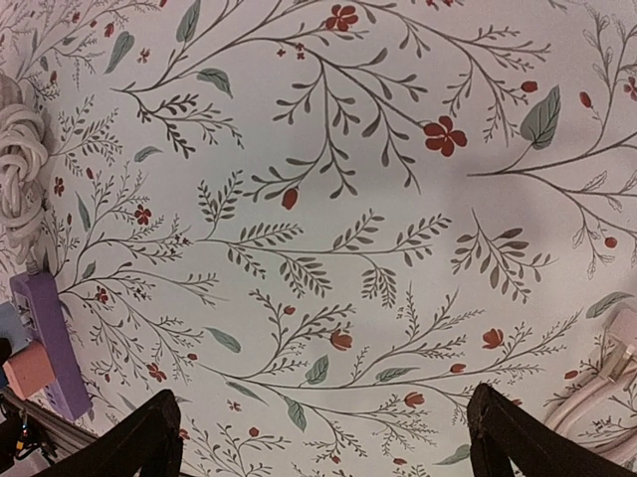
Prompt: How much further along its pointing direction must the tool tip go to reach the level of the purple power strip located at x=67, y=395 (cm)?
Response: Approx. 10.0cm.

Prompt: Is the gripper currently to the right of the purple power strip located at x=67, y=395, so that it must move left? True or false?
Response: true

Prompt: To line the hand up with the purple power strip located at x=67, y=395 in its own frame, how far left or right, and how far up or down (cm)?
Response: 25.5cm left and 16.3cm down.

